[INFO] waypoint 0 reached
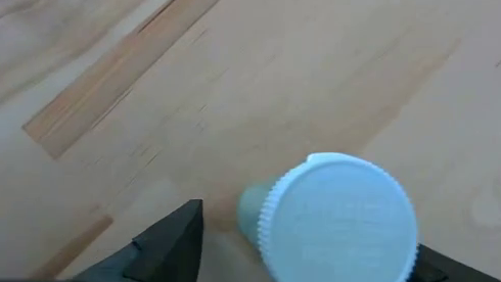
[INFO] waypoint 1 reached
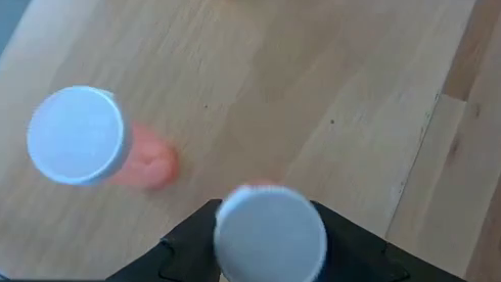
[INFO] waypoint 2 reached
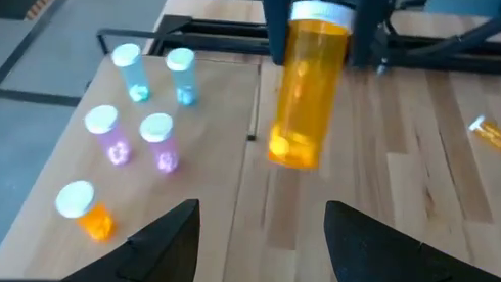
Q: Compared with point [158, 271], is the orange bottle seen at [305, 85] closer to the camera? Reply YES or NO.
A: NO
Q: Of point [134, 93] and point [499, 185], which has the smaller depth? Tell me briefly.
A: Point [134, 93], by the look of it.
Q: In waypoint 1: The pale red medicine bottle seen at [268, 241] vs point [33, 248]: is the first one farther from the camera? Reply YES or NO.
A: NO
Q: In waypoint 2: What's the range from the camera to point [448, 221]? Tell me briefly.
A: Depth: 45.0 centimeters.
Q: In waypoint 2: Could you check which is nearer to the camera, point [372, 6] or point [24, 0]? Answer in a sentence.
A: The nearer one is point [372, 6].
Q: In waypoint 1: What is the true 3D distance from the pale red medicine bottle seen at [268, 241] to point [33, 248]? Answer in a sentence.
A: My estimate is 11.8 centimeters.
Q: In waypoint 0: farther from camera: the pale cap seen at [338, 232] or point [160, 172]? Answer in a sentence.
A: Point [160, 172] is further.
